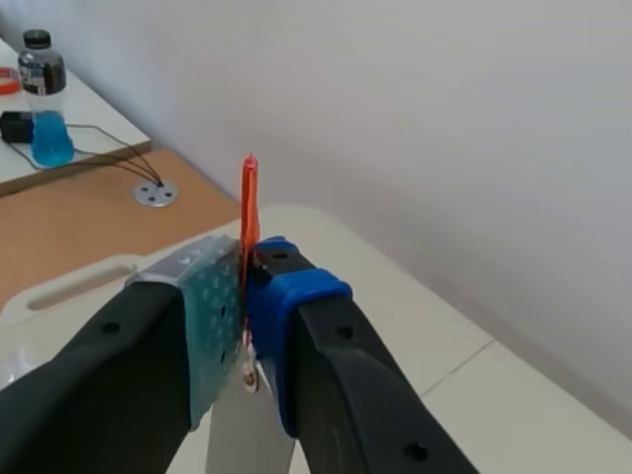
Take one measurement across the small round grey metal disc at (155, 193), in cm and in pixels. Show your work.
Real size ≈ 7.6 cm
Edge pixels: (132, 192), (177, 195)
Apparent size = sqrt((177 - 132)^2 + (195 - 192)^2) = 45 px
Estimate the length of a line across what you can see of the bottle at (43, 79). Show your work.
Real size ≈ 22.9 cm
Edge pixels: (35, 30), (57, 165)
Apparent size = sqrt((57 - 35)^2 + (165 - 30)^2) = 137 px
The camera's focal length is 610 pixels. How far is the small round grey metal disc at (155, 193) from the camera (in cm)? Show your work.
Distance from the camera = focal length * real size / apparent size = 610 * 7.6 / 45 = 103.0 cm
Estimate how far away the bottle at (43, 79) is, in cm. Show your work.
Distance from the camera = focal length * real size / apparent size = 610 * 22.9 / 137 = 102.0 cm
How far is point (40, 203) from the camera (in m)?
0.98
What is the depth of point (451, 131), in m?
0.69
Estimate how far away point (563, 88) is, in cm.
57.4
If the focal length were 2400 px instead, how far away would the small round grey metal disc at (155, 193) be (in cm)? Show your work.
Distance from the camera = focal length * real size / apparent size = 2400 * 7.6 / 45 = 405.3 cm
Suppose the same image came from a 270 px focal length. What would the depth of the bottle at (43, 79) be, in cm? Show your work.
Distance from the camera = focal length * real size / apparent size = 270 * 22.9 / 137 = 45.1 cm
